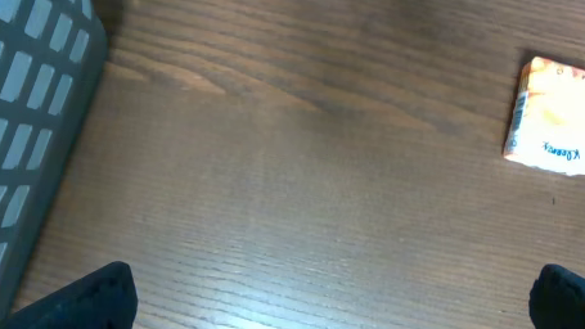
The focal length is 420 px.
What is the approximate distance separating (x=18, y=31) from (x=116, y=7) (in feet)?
0.438

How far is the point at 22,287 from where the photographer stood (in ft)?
1.082

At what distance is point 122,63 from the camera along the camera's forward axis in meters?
0.338

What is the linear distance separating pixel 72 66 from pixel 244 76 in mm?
116

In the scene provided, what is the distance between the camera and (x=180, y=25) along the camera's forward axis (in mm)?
337

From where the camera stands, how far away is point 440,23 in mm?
317

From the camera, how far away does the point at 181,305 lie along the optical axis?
12.52 inches

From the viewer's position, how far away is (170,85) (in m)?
0.333

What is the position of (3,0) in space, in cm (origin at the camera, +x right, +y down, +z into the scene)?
(-13.7, -7.8, 20.7)

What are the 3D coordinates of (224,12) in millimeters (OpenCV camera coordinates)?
(-54, -122, 335)

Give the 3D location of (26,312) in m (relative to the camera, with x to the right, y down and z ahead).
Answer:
(-0.045, 0.025, 0.076)

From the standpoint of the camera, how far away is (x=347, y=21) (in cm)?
32.5

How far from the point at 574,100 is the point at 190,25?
29.4 cm

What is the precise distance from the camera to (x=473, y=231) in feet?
0.990

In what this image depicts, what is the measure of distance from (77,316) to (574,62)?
0.360m

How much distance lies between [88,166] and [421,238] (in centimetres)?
25.7

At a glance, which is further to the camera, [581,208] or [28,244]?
[28,244]

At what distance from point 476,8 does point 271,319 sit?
0.941 ft

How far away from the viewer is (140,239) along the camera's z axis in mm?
325
